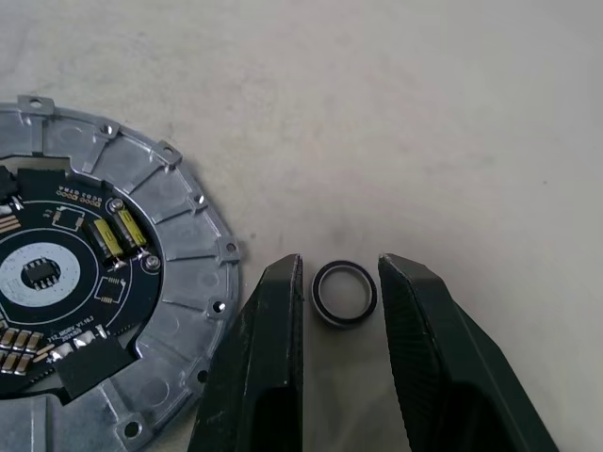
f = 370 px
> How far does the surface at (x=526, y=347) lie from the point of view of this shot? (in millimetres) Leave out the unit.
107
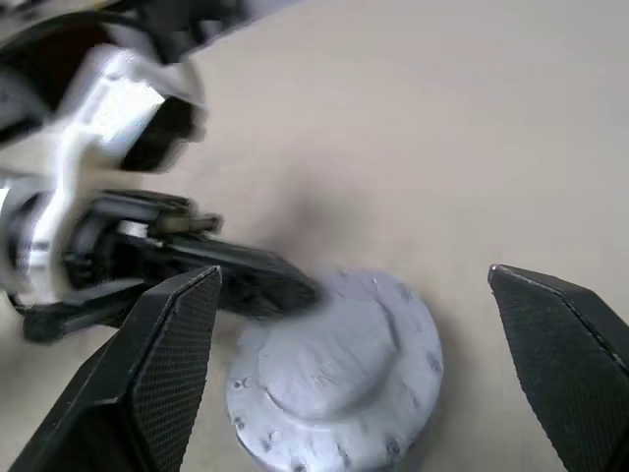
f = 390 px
> How far does the surface at (x=270, y=301) lie from the point of view of this shot? (in millimetres) Leave out the unit.
161
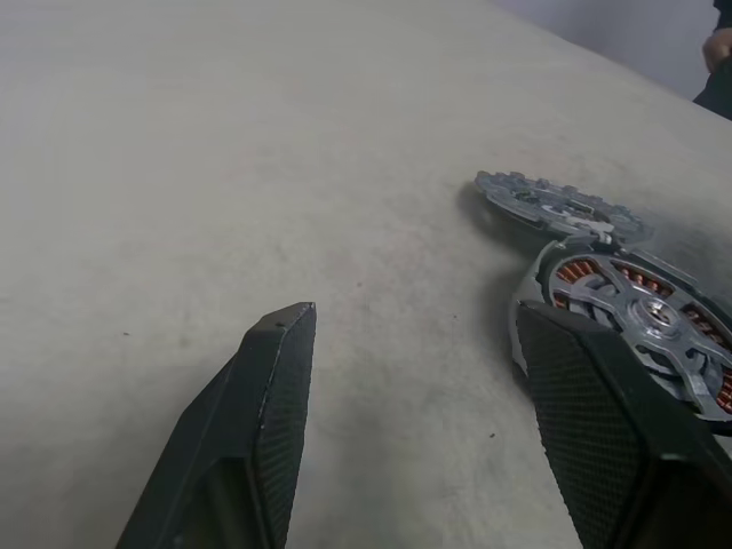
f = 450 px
> How far does the surface at (x=344, y=205) lie from the point of view of this shot? (in millimetres) Leave out the unit.
192
